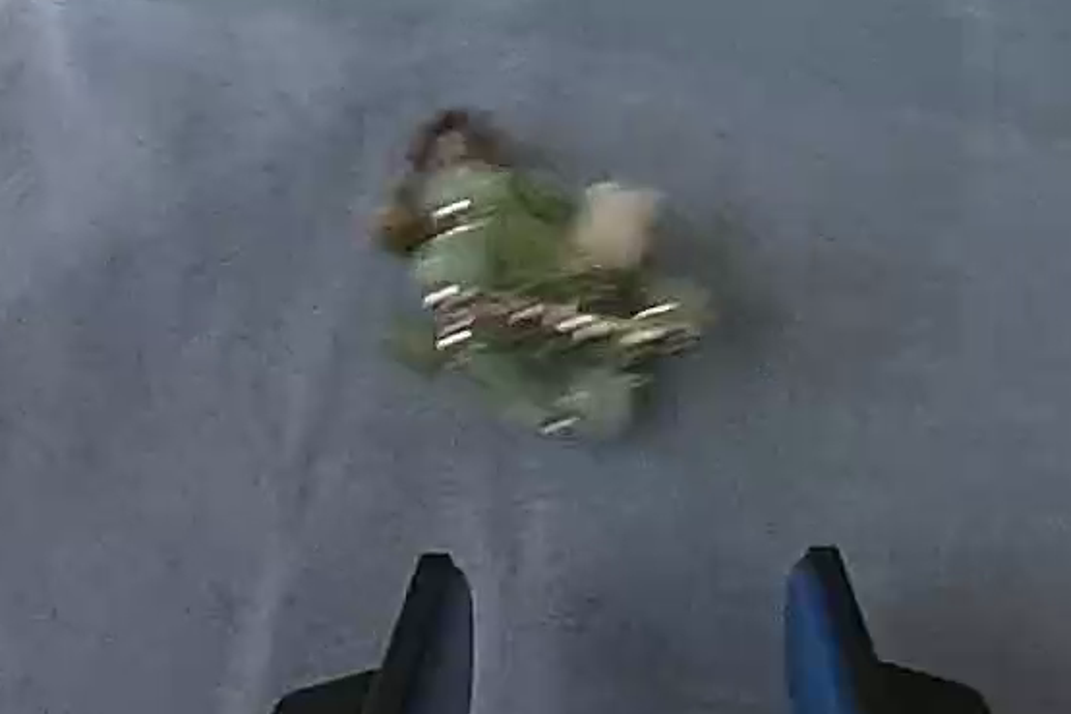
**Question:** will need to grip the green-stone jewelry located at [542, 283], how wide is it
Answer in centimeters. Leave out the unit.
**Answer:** 2.9

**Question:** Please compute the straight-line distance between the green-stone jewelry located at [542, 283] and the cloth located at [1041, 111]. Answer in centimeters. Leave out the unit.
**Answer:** 7.0

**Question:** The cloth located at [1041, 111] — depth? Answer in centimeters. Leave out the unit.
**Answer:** 15.2

